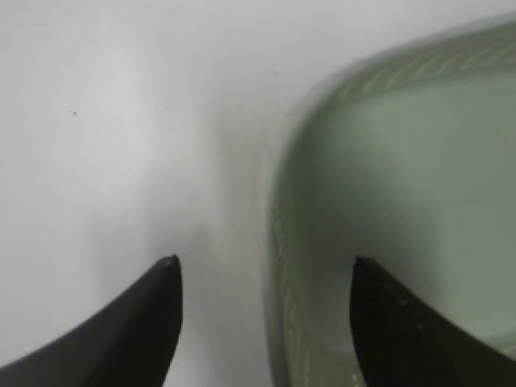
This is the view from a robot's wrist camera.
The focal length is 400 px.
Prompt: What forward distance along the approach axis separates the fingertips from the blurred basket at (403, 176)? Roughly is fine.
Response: 0.05 meters ahead.

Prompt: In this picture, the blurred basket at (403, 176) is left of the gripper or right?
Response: I'd say right.

